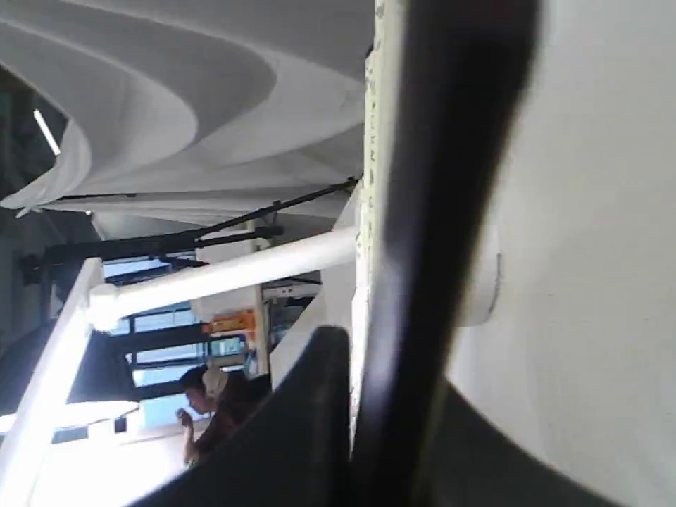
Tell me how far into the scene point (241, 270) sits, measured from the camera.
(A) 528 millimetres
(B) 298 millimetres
(A) 528 millimetres
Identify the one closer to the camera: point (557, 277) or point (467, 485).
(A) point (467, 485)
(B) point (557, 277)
(A) point (467, 485)
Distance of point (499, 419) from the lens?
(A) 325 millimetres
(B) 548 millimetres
(B) 548 millimetres
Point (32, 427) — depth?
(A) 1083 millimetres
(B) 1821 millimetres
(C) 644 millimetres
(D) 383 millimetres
(D) 383 millimetres
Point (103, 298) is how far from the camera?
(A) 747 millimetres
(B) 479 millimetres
(B) 479 millimetres
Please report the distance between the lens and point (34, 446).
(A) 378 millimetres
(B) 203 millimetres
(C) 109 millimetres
(A) 378 millimetres
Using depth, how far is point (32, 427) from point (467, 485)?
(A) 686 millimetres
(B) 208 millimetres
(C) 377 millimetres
(C) 377 millimetres
